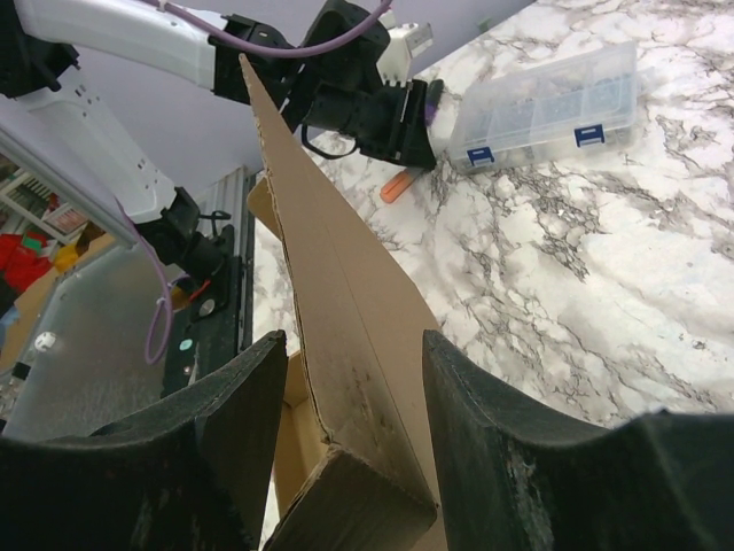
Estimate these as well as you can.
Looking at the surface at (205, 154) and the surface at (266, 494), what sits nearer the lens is the surface at (266, 494).
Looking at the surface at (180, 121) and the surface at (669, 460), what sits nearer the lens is the surface at (669, 460).
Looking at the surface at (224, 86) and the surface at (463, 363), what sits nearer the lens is the surface at (463, 363).
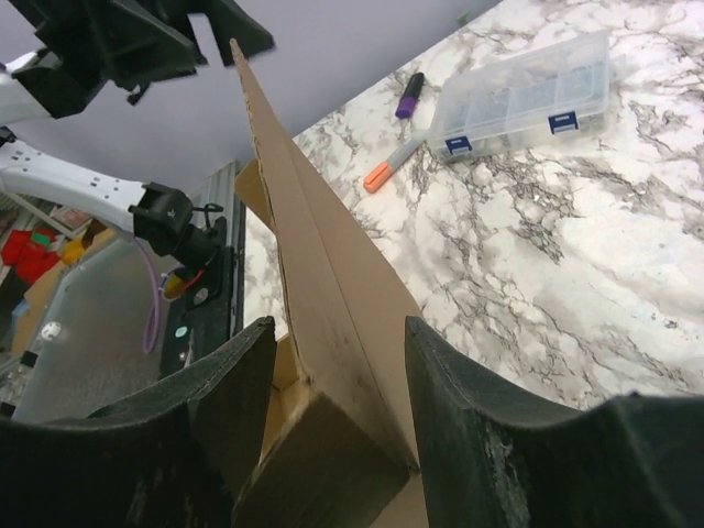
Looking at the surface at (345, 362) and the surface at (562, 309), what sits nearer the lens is the surface at (345, 362).
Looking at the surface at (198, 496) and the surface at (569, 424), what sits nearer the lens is the surface at (569, 424).
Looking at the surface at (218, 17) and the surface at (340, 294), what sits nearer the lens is the surface at (340, 294).
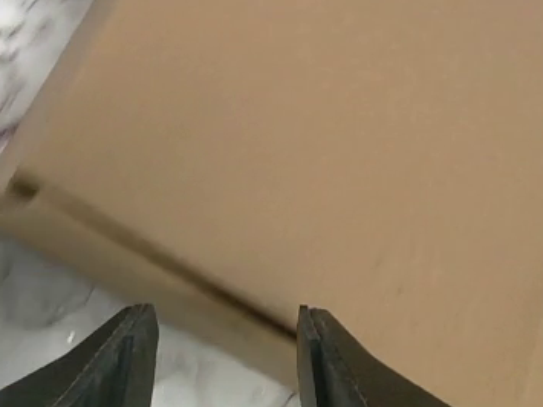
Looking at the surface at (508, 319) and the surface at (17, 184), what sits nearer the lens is the surface at (17, 184).
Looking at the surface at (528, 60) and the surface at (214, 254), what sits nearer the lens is the surface at (214, 254).
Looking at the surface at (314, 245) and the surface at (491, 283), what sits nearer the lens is the surface at (314, 245).
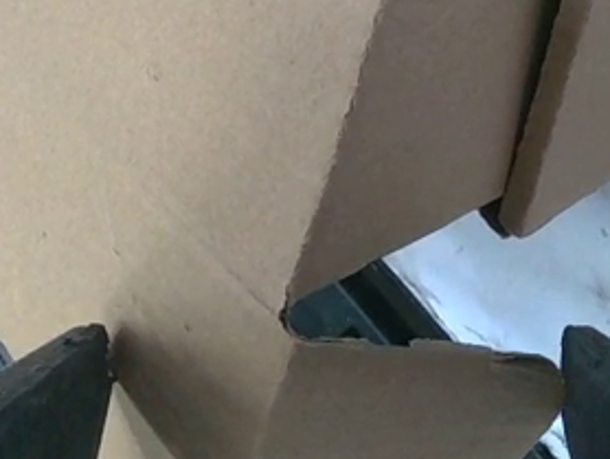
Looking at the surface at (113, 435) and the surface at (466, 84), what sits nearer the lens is the surface at (466, 84).
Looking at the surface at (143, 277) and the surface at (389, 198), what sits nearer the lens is the surface at (389, 198).
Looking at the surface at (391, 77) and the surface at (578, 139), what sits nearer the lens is the surface at (391, 77).
